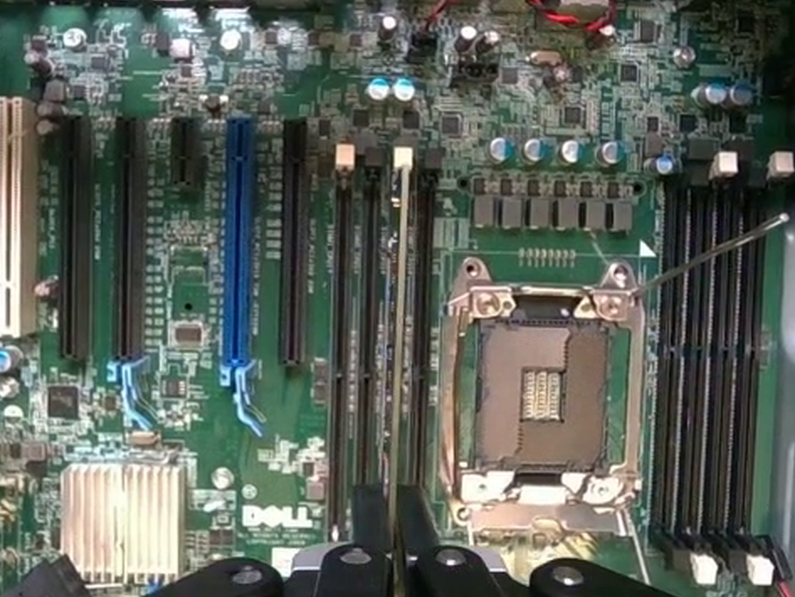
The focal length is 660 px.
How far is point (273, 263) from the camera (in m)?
0.25
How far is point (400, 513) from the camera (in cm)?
12.4
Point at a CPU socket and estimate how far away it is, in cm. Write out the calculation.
Position in the image: (538, 392)
Edge pixels: (536, 525), (545, 287)
Apparent size = sqrt((545 - 536)^2 + (525 - 287)^2) = 238 px
Actual size: about 8.9 cm
Distance from the camera = focal length * actual size / apparent size = 660 * 8.9 / 238 = 24.7 cm
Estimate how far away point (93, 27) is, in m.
0.25
